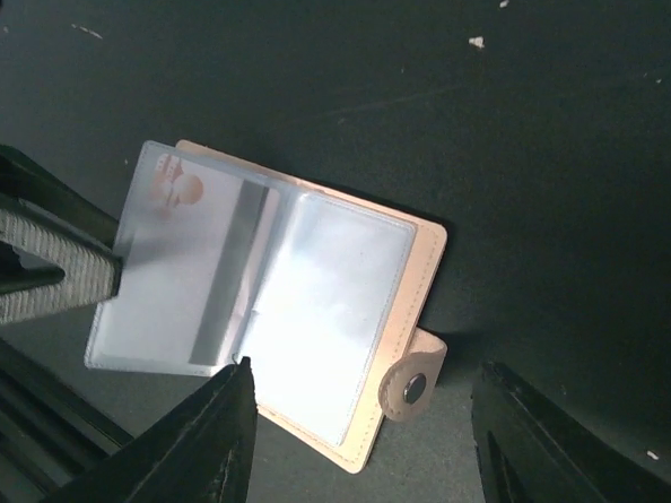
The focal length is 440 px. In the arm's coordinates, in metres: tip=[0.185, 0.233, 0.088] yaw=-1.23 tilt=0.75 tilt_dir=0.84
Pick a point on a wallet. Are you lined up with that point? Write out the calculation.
Wallet: pixel (286, 271)
Spot straight below the gripper: (420, 367)
Gap right in the picture ≈ -0.071 m
Gap up in the picture ≈ 0.036 m
Picture right, in the arm's axes = (cos(yaw), sin(yaw)) = (cos(-1.23), sin(-1.23)) = (0.334, -0.942)
Picture up, in the arm's axes = (-sin(yaw), cos(yaw)) = (0.942, 0.334)
Move = gap right × picture right + gap up × picture up = -0.071 × (0.334, -0.942) + 0.036 × (0.942, 0.334) = (0.010, 0.079) m
New position = tip + move = (0.185, 0.233) + (0.010, 0.079) = (0.195, 0.312) m
Distance to move = √(0.010² + 0.079²) = 0.080 m
Lined up (within 0.02 m)? 0.080 ≥ 0.02, so no
